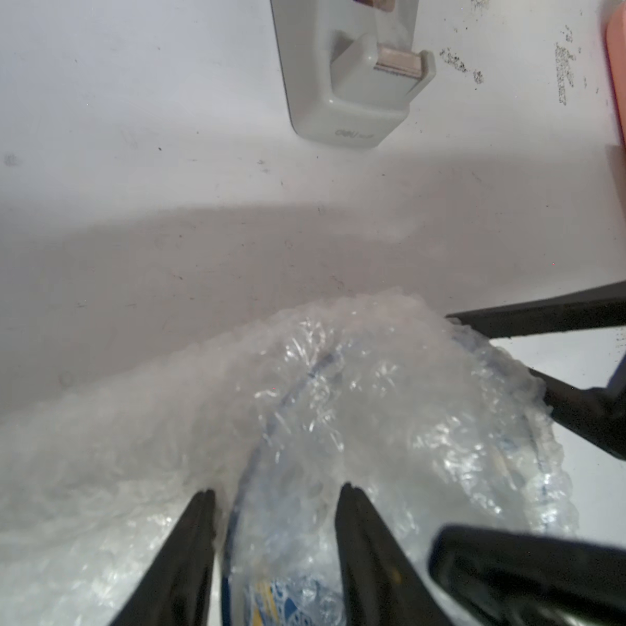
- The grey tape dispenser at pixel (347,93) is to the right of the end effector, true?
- yep
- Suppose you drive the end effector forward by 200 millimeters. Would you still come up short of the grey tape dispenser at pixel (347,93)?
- nope
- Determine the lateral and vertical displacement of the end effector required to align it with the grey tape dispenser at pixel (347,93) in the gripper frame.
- 28 millimeters right; 96 millimeters up
